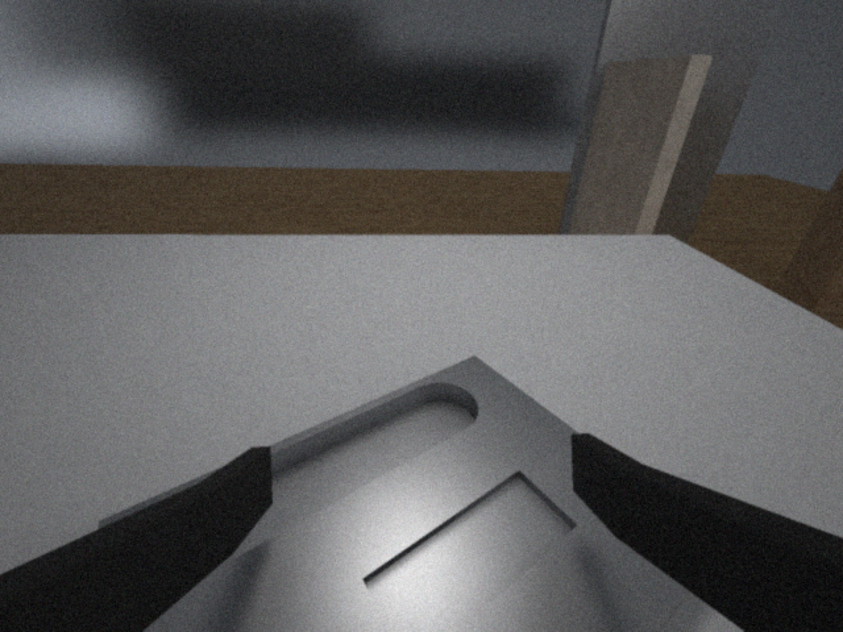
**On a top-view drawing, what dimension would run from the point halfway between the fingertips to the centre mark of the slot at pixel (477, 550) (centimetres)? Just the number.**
2.2

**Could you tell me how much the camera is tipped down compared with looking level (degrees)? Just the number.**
31

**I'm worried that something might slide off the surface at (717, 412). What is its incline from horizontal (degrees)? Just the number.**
0

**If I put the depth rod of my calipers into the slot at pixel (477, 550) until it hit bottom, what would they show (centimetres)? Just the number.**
0.4

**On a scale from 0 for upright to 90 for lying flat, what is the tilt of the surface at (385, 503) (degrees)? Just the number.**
90

